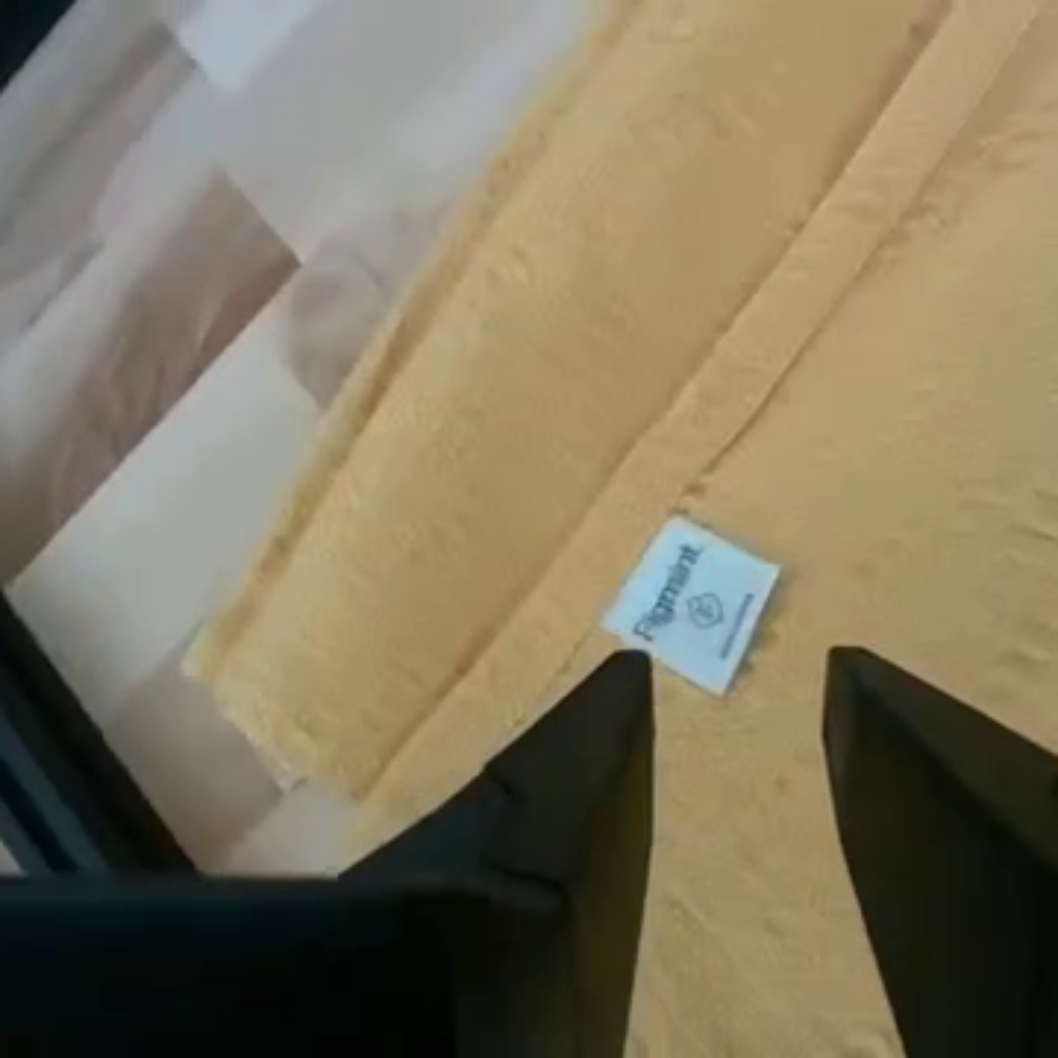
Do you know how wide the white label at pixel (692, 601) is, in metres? 0.029 m
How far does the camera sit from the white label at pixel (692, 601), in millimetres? 198 mm
